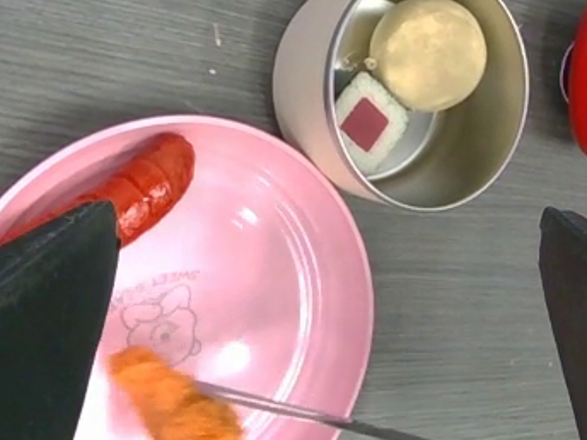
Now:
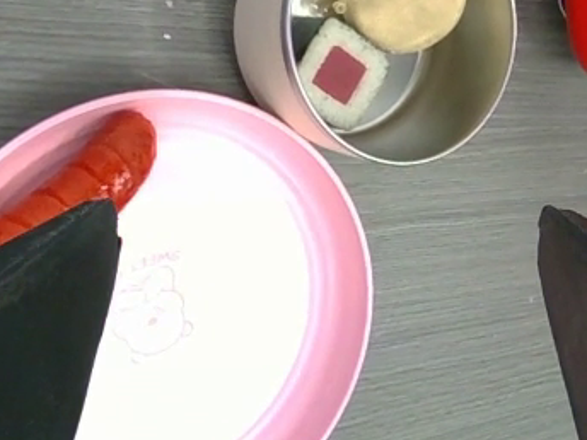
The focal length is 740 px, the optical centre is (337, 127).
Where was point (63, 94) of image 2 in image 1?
[114, 111]
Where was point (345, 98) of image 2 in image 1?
[367, 145]
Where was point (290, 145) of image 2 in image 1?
[314, 184]
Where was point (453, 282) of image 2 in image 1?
[442, 335]
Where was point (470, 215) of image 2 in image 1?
[463, 273]
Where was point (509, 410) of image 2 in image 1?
out of view
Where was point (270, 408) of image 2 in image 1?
[262, 436]
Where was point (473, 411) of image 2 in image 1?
out of view
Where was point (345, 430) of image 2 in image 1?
out of view
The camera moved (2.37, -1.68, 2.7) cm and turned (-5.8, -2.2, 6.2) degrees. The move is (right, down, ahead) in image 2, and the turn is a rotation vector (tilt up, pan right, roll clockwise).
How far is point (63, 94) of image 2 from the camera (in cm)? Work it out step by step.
In image 1: (114, 111)
Lens distortion: small
Corrected for the turn = (114, 111) rotated by (5.8, 2.2, -6.2) degrees = (139, 59)
Shift in x = 139 − 63 = 76 px
Pixels from centre = 139 − 337 = -198 px
Depth = (focal length × move right − pixels from centre × move ahead) ÷ shift = (740 × 2.37 − (-198) × 2.7) ÷ 76 = (1753.8 − (-534.6)) ÷ 76 = 2288.4 ÷ 76 = 30.1 cm
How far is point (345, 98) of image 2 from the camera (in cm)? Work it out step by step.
In image 1: (367, 145)
Lens distortion: small
Corrected for the turn = (367, 145) rotated by (5.8, 2.2, -6.2) degrees = (393, 65)
Shift in x = 393 − 345 = 48 px
Pixels from centre = 393 − 337 = 56 px
Depth = (focal length × move right − pixels from centre × move ahead) ÷ shift = (740 × 2.37 − 56 × 2.7) ÷ 48 = (1753.8 − 151.2) ÷ 48 = 1602.6 ÷ 48 = 33.4 cm
